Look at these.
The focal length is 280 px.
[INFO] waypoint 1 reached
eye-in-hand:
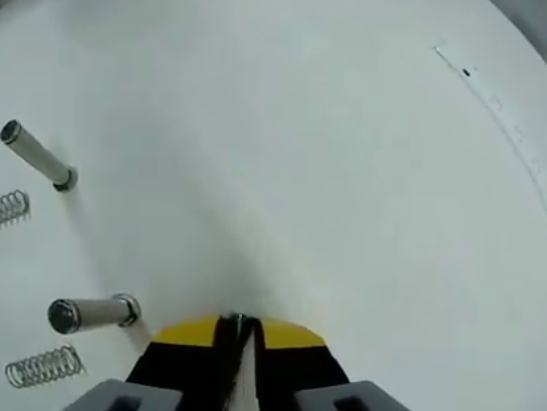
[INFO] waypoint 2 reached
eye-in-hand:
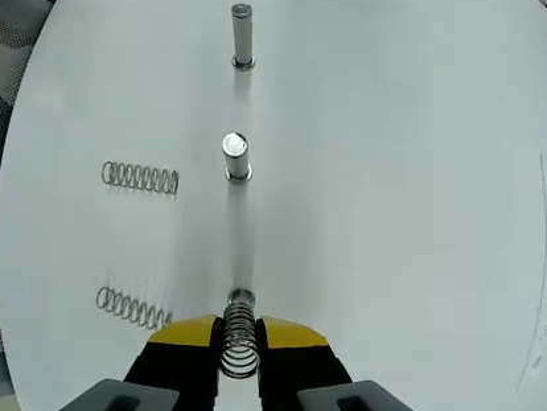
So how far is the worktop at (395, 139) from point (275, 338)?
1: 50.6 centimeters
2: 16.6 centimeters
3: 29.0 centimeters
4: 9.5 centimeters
2
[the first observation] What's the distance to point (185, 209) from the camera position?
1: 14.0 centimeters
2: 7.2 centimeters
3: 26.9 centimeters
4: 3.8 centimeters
1
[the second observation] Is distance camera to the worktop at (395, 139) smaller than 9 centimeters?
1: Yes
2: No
2
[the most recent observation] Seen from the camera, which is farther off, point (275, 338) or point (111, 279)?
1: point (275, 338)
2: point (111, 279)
2
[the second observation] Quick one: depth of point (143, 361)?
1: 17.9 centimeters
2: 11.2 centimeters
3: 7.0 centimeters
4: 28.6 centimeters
3
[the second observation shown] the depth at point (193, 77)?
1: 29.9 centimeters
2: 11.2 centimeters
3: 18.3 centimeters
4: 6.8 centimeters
3
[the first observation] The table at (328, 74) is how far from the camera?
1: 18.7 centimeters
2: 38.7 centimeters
1
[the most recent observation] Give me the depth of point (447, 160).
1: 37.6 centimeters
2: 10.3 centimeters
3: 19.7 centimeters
3
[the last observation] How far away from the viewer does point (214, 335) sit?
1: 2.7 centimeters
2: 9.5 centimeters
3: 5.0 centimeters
2
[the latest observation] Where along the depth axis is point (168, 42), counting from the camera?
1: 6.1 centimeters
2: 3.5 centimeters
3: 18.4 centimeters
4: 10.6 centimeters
3
